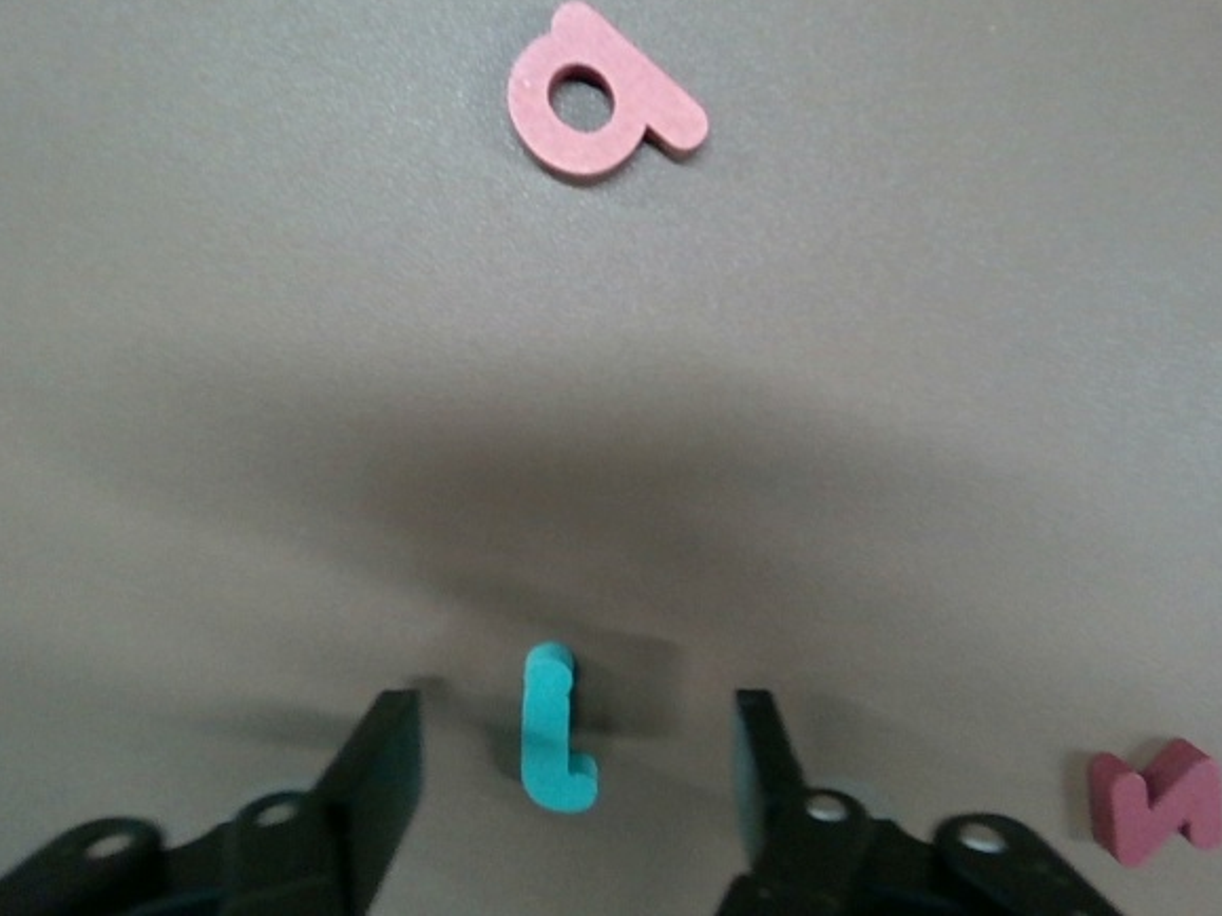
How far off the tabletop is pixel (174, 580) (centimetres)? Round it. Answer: approximately 0 centimeters
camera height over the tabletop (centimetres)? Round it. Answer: approximately 15 centimeters
